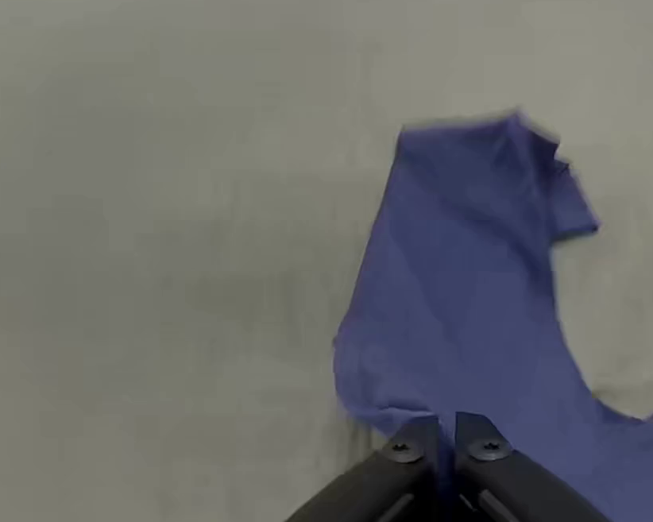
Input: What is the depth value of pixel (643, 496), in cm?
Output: 18.5 cm or so.
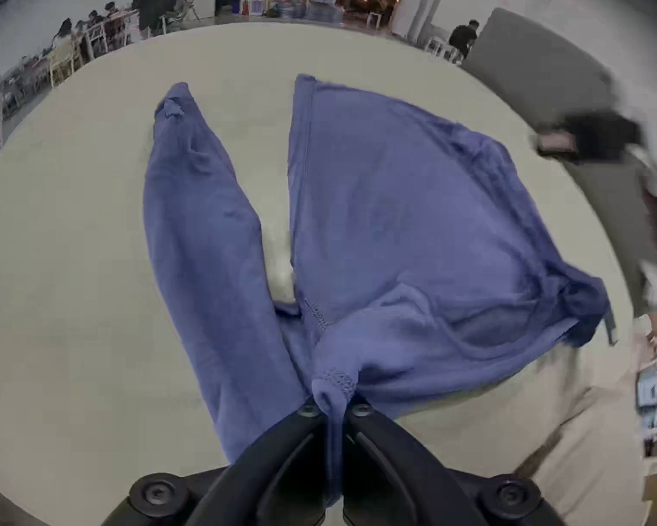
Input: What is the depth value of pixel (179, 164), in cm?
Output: 19.9 cm or so.
